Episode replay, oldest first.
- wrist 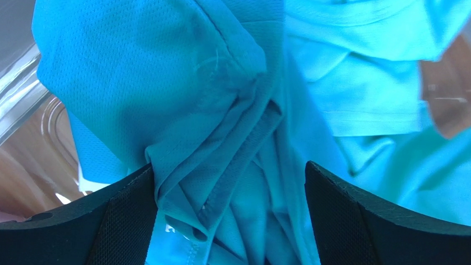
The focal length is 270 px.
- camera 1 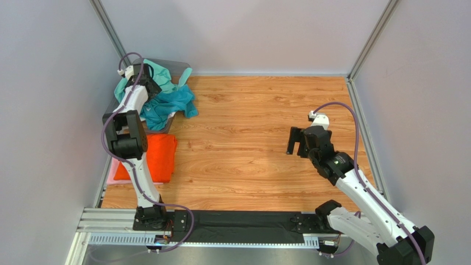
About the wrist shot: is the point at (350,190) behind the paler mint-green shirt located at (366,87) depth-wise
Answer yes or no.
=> no
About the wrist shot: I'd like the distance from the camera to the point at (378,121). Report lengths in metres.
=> 0.225 metres
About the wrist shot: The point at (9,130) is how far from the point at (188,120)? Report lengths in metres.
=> 0.166 metres
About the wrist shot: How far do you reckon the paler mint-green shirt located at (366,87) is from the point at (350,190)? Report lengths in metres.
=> 0.149 metres
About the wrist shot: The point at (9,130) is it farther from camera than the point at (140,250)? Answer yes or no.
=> yes
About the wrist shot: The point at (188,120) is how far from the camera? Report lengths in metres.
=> 0.136 metres
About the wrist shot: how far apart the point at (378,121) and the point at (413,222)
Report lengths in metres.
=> 0.173 metres
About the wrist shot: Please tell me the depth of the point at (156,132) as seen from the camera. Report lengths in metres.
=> 0.137 metres
